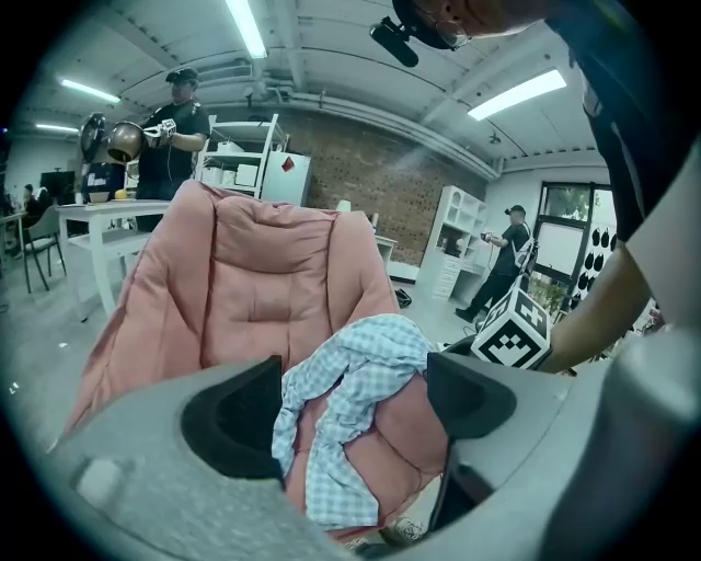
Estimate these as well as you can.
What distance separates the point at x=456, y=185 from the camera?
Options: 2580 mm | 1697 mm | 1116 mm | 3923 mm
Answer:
2580 mm
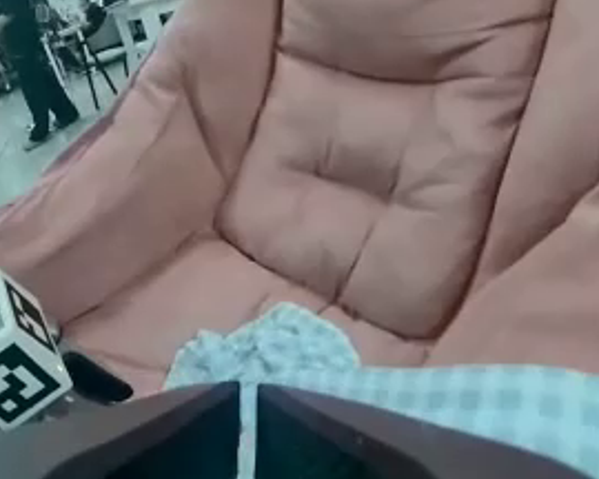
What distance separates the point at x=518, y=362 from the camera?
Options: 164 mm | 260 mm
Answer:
164 mm
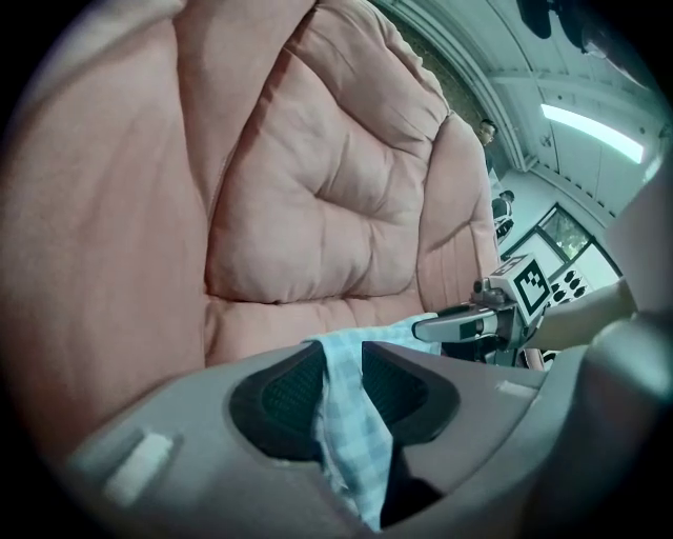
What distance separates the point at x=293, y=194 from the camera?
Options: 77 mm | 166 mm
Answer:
166 mm
